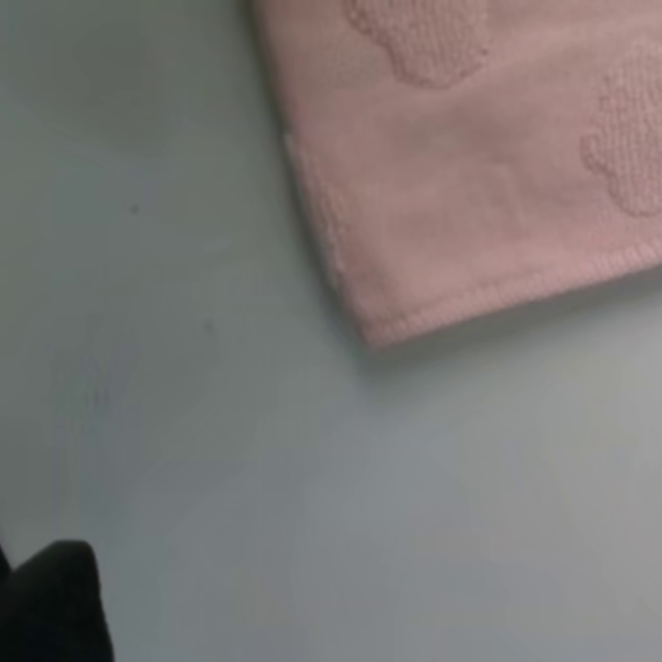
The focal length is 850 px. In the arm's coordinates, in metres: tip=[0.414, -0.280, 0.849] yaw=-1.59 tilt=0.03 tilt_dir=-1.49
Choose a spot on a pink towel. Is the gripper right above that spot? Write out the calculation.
Pink towel: at (497, 154)
Spot straight below the gripper: (399, 327)
Gap right in the image: about 0.021 m
Gap up in the image: about 0.038 m
Image right, in the arm's axes = (cos(yaw), sin(yaw)) = (cos(-1.59), sin(-1.59)) = (-0.019, -1.000)
Image up, in the arm's axes = (-sin(yaw), cos(yaw)) = (1.000, -0.019)
Move = gap right * image right + gap up * image up = 0.021 * (-0.019, -1.000) + 0.038 * (1.000, -0.019) = (0.038, -0.022) m
New position = tip + move = (0.414, -0.280) + (0.038, -0.022) = (0.452, -0.302) m
Length of the move = sqrt(0.038^2 + (-0.022)^2) = 0.044 m
Lined up (within 0.02 m)? 0.044 >= 0.02, so no
